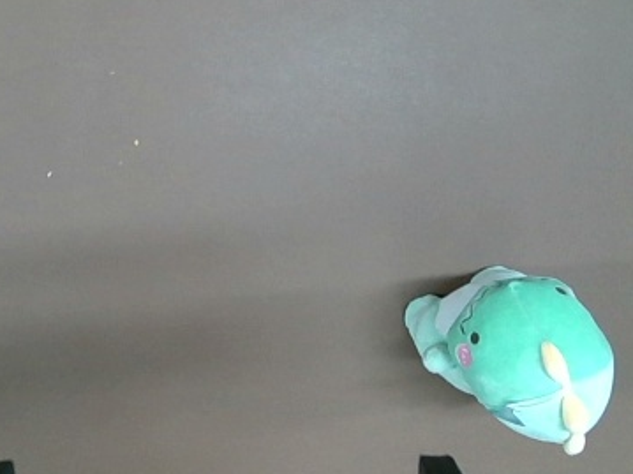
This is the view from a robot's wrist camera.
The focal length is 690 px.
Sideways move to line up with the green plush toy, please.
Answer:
176 mm to the right
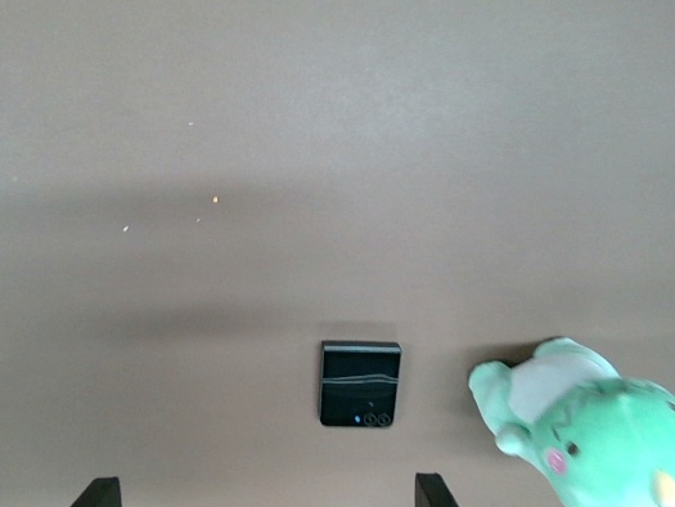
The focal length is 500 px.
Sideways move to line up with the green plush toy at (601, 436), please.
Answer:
197 mm to the right
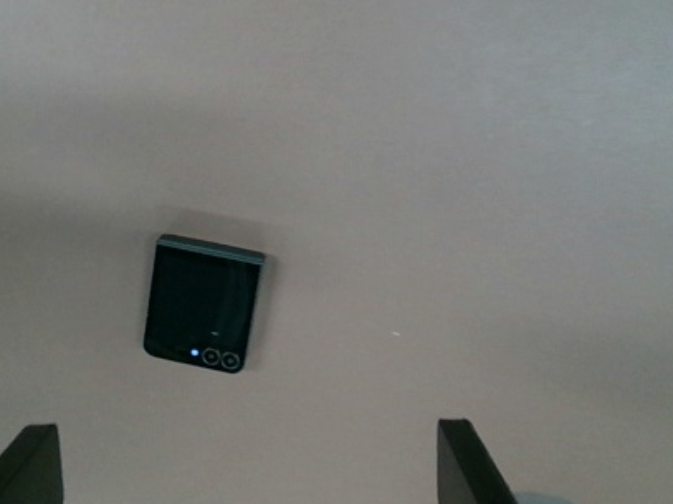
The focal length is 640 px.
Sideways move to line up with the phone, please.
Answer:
46 mm to the left
